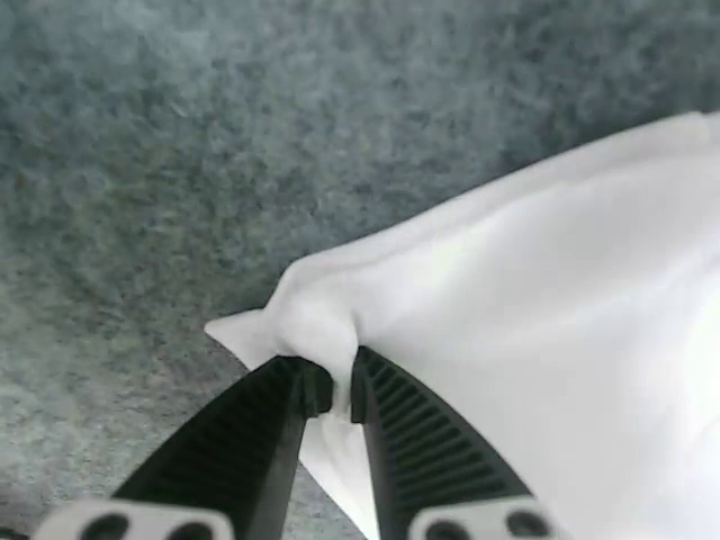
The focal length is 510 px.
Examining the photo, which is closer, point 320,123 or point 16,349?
point 320,123

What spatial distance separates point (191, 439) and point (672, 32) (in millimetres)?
100

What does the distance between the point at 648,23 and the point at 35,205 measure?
11.4 centimetres

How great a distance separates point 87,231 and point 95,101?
29 millimetres

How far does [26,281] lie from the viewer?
11.5 cm

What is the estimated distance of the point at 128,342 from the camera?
123 mm

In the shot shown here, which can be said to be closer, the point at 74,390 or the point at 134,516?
the point at 134,516

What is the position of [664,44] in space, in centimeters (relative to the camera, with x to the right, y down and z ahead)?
(4.2, -3.2, 7.2)

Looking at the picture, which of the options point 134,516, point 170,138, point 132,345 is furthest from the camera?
point 132,345

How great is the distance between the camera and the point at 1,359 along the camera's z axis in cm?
13.2

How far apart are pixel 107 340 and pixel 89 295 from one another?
0.046ft

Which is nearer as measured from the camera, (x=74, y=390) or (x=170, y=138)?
(x=170, y=138)

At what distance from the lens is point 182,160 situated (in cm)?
9.4

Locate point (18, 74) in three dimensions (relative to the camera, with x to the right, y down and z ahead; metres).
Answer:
(-0.060, -0.033, 0.086)

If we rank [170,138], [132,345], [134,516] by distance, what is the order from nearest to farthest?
[134,516] → [170,138] → [132,345]

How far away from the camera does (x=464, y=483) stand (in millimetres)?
86

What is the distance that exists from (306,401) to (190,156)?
0.058 meters

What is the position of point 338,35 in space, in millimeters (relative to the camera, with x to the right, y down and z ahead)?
(-5, -35, 76)

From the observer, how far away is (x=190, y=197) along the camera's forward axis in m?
0.098

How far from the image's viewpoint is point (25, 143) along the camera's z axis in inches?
3.75

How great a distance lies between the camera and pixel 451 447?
9.4 centimetres

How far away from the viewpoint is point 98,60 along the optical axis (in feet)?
0.278

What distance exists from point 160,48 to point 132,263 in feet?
0.153
